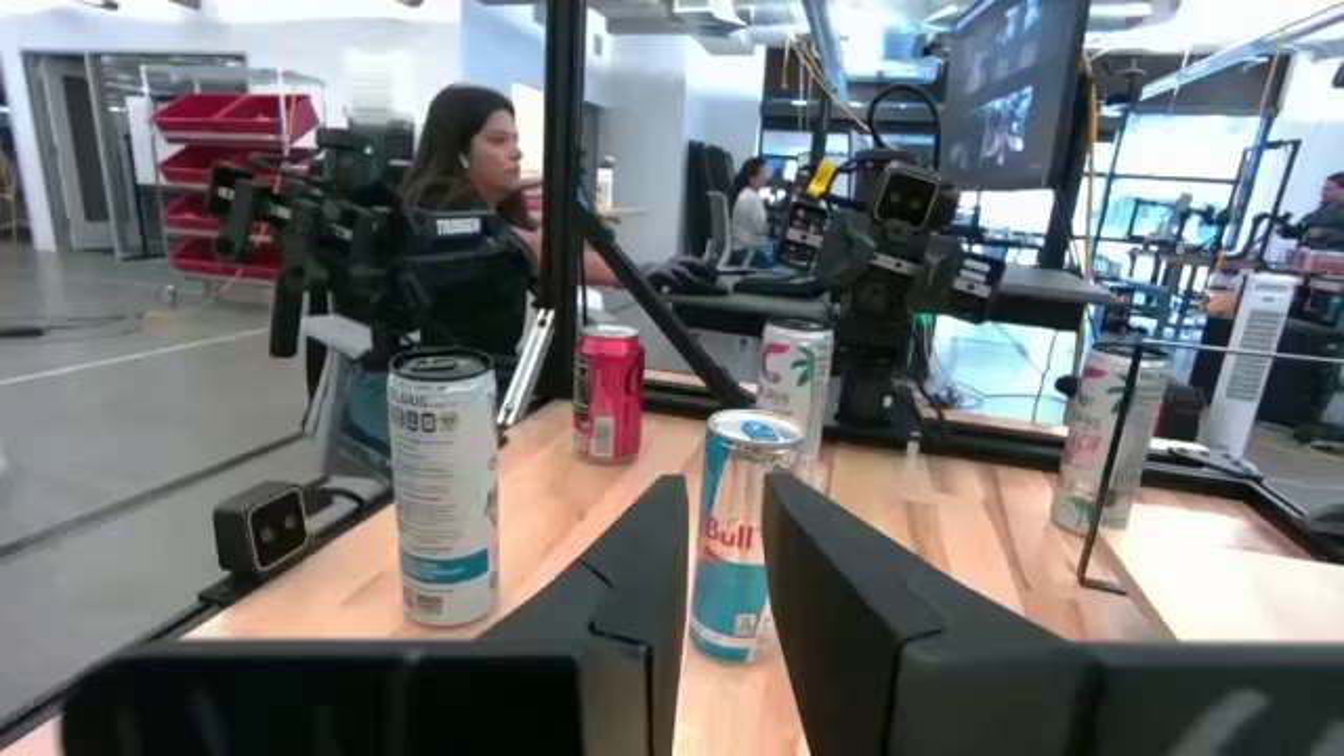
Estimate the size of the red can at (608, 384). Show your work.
True span ≈ 12.3 cm
Opposite edges: (605, 461), (611, 326)
Span in pixels = √((611 − 605)² + (461 − 326)²) = 135 px
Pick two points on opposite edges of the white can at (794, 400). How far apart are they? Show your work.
True span ≈ 5.6 cm
Opposite edges: (756, 397), (825, 403)
Span in pixels = √((825 − 756)² + (403 − 397)²) = 69 px
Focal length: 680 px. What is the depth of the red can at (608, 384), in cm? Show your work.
Depth = focal length × true span ÷ span in pixels = 680 × 12.3 ÷ 135 = 62.0 cm
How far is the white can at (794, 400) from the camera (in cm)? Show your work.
Depth = focal length × true span ÷ span in pixels = 680 × 5.6 ÷ 69 = 55.2 cm
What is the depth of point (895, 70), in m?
4.384
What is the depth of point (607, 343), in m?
0.596
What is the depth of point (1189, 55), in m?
4.193
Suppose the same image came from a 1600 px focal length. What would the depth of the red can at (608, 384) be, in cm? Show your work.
Depth = focal length × true span ÷ span in pixels = 1600 × 12.3 ÷ 135 = 145.8 cm
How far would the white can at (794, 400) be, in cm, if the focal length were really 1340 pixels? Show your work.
Depth = focal length × true span ÷ span in pixels = 1340 × 5.6 ÷ 69 = 108.8 cm
